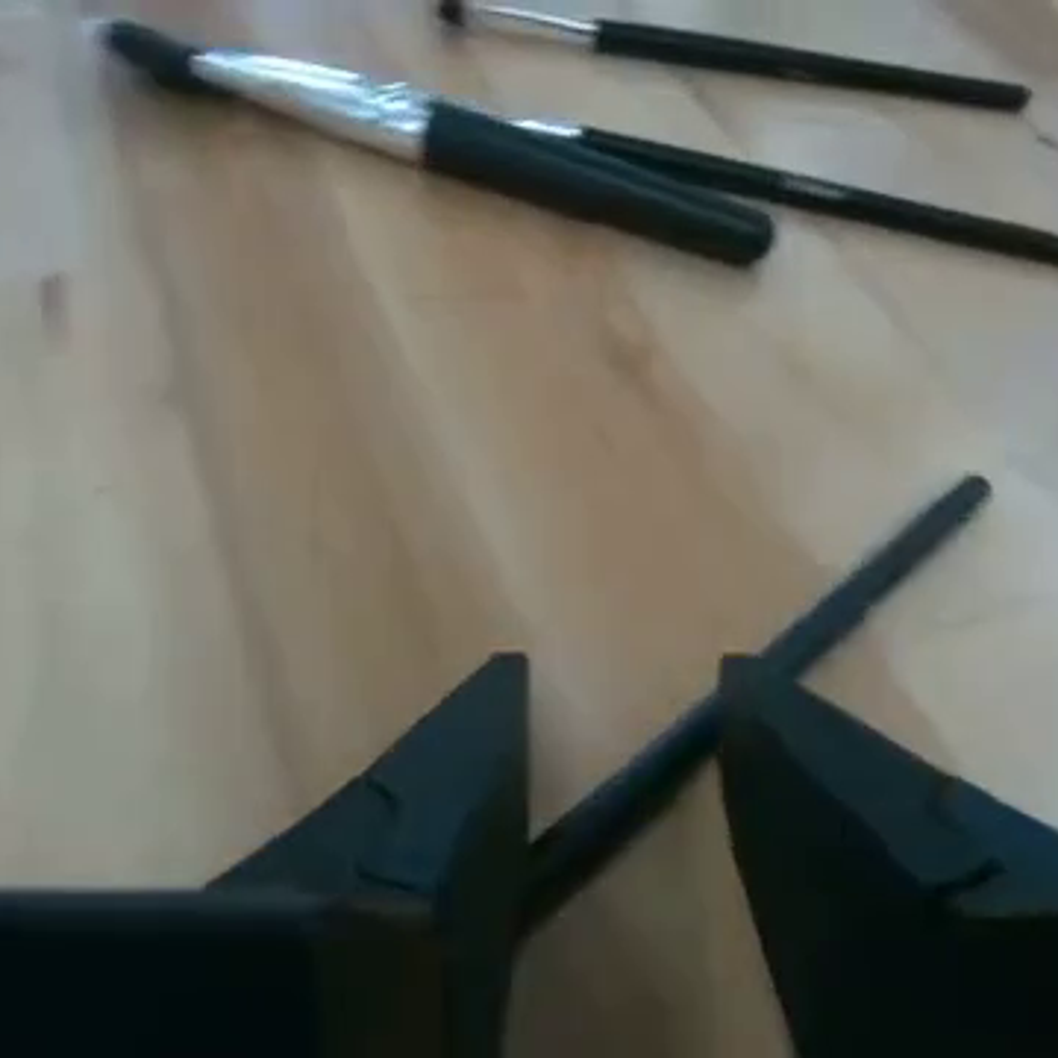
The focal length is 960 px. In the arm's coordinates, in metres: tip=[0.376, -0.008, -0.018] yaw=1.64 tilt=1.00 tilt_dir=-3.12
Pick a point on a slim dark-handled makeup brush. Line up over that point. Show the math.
Slim dark-handled makeup brush: at (844, 615)
Spot straight below the gripper: (629, 704)
Error right in the image ≈ 0.027 m
Error up in the image ≈ 0.010 m
Image right, in the arm's axes = (cos(yaw), sin(yaw)) = (cos(1.64), sin(1.64)) = (-0.069, 0.998)
Image up, in the arm's axes = (-sin(yaw), cos(yaw)) = (-0.998, -0.069)
Move = error right · image right + error up · image up = 0.027 · (-0.069, 0.998) + 0.010 · (-0.998, -0.069) = (-0.012, 0.026) m
New position = tip + move = (0.376, -0.008) + (-0.012, 0.026) = (0.364, 0.018) m
Length of the move = √((-0.012)² + 0.026²) = 0.029 m
Already lined up (within 0.02 m)? 0.029 ≥ 0.02, so no
